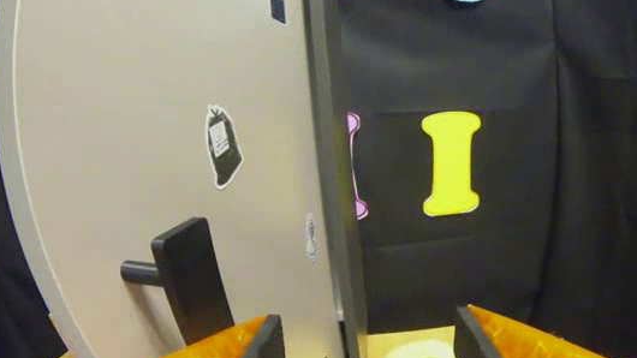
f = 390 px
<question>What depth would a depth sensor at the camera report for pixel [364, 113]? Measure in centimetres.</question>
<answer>95.5</answer>
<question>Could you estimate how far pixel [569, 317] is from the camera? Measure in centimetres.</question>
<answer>92.5</answer>
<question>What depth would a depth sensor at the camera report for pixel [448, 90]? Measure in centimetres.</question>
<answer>93.2</answer>
